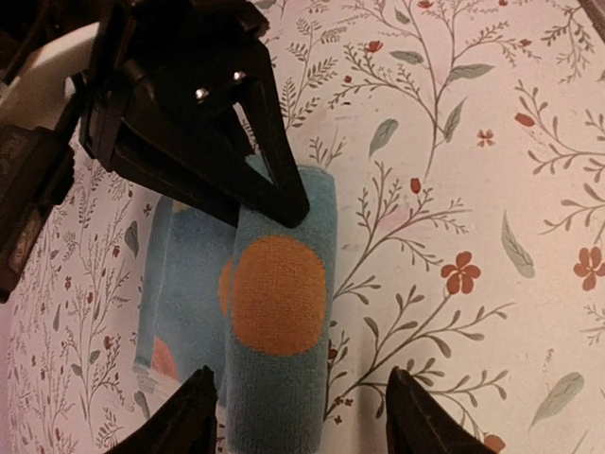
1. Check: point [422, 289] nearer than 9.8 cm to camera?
nope
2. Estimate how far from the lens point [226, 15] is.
approximately 10.2 cm
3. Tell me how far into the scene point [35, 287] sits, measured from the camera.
approximately 32.2 cm
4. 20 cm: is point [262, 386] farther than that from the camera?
nope
